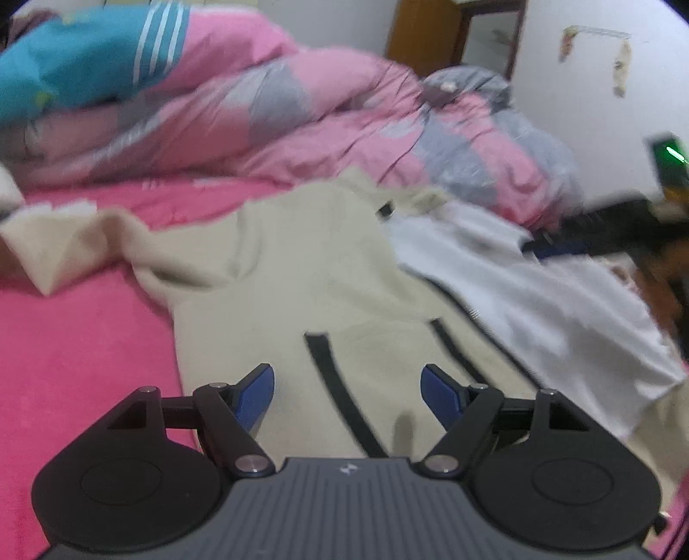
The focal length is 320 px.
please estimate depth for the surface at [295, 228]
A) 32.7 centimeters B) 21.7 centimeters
A
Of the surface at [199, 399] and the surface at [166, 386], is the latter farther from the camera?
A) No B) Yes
B
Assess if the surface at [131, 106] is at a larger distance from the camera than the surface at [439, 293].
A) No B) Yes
B
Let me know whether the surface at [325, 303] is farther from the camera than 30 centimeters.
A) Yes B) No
B
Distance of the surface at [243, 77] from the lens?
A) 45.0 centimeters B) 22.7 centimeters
A
